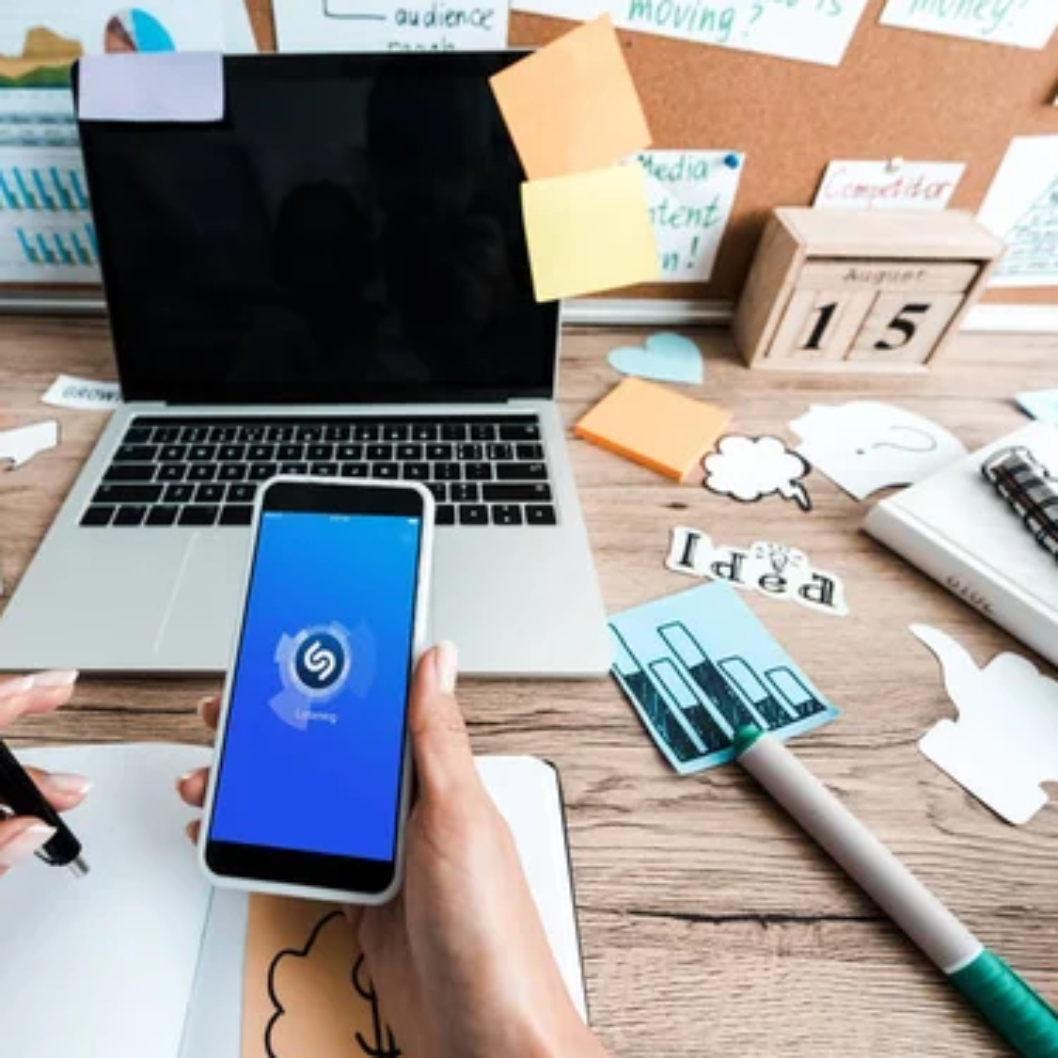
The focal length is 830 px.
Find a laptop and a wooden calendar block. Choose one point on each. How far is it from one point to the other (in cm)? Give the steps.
Laptop: at (317, 365), depth ≈ 44.6 cm
Wooden calendar block: at (861, 289), depth ≈ 45.4 cm
Gap in the image plane ≈ 29.9 cm
Depth gap = 45.4 − 44.6 = 0.8 cm
Straight-line distance = √(gap in the image plane² + depth gap²) = √(29.9² + 0.8²) = 29.9 cm
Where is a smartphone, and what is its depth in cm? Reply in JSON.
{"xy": [320, 692], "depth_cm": 29.7}
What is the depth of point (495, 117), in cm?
39.6
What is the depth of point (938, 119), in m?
0.457
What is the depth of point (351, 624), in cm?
30.3
